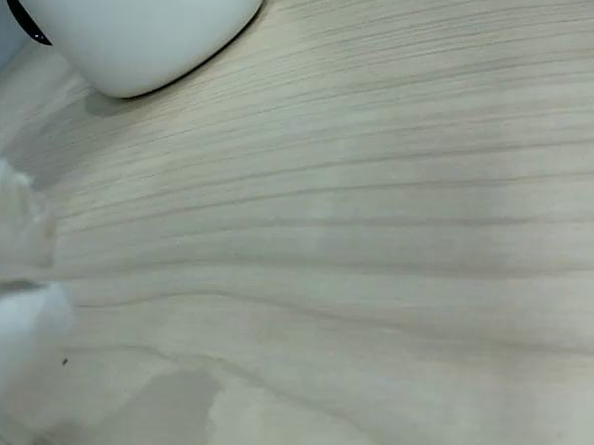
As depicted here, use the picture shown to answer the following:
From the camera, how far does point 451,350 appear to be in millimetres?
80

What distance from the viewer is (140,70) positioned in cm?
18.6

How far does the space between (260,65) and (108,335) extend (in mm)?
92

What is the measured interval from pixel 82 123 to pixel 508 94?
0.173 m

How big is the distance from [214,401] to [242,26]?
0.141 metres

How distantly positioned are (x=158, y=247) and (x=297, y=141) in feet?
0.130

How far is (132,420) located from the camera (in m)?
0.101

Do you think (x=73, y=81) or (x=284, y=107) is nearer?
(x=284, y=107)

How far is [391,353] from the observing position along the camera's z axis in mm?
84

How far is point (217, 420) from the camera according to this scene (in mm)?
91

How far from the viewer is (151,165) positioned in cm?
16.4

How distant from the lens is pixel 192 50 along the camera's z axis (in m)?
0.186

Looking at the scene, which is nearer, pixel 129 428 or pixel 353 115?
pixel 129 428

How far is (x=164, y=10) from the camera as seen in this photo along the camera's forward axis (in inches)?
6.74

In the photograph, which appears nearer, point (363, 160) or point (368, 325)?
point (368, 325)

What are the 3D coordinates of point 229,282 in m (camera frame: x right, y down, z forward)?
(-0.013, 0.011, 0.113)

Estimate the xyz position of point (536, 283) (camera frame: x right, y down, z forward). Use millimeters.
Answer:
(34, 9, 80)

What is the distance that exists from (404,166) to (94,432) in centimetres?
7.9

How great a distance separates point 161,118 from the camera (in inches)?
7.23

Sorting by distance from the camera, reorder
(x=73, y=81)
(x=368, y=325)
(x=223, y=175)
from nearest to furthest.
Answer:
(x=368, y=325) < (x=223, y=175) < (x=73, y=81)

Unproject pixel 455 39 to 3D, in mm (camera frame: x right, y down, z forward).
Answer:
(37, -44, 133)

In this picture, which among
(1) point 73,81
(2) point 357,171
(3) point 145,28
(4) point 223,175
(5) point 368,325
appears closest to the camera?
(5) point 368,325

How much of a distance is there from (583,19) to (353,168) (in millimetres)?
65
